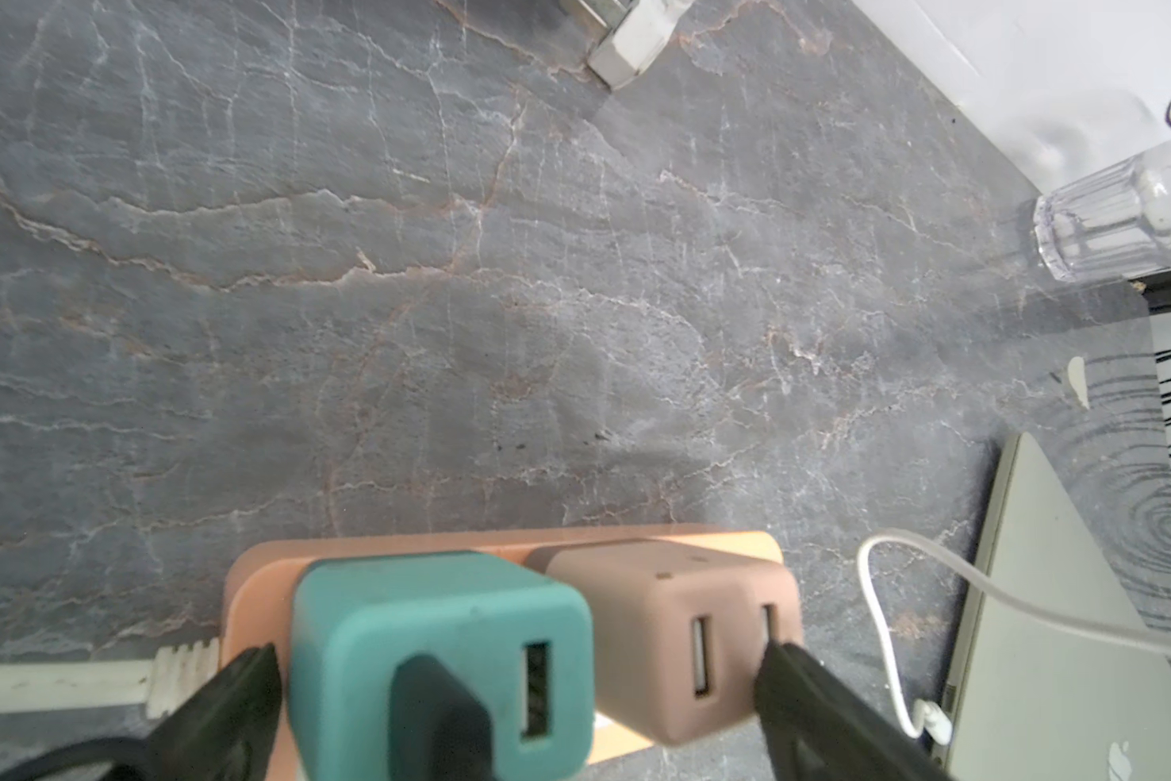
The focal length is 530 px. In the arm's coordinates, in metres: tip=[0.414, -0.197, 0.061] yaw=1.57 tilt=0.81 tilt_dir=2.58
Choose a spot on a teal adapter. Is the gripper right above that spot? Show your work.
Teal adapter: at (366, 629)
Going straight down, the gripper lands at: (513, 667)
Error right in the image ≈ -0.030 m
Error up in the image ≈ 0.013 m
Image right, in the arm's axes = (cos(yaw), sin(yaw)) = (cos(1.57), sin(1.57)) = (0.001, 1.000)
Image up, in the arm's axes = (-sin(yaw), cos(yaw)) = (-1.000, 0.001)
Move = error right × image right + error up × image up = -0.030 × (0.001, 1.000) + 0.013 × (-1.000, 0.001) = (-0.013, -0.030) m
Goal = tip + move = (0.414, -0.197) + (-0.013, -0.030) = (0.401, -0.227) m
Distance to move = √((-0.013)² + (-0.030)²) = 0.033 m
Lined up (within 0.02 m)? 0.033 ≥ 0.02, so no
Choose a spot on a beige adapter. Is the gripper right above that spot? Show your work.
Beige adapter: at (655, 629)
Going straight down, the gripper lands at: (513, 667)
Error right in the image ≈ 0.018 m
Error up in the image ≈ 0.008 m
Image right, in the arm's axes = (cos(yaw), sin(yaw)) = (cos(1.57), sin(1.57)) = (0.001, 1.000)
Image up, in the arm's axes = (-sin(yaw), cos(yaw)) = (-1.000, 0.001)
Move = error right × image right + error up × image up = 0.018 × (0.001, 1.000) + 0.008 × (-1.000, 0.001) = (-0.008, 0.018) m
Goal = tip + move = (0.414, -0.197) + (-0.008, 0.018) = (0.406, -0.179) m
Distance to move = √((-0.008)² + 0.018²) = 0.01970 m
Lined up (within 0.02 m)? 0.01970 < 0.02, so yes
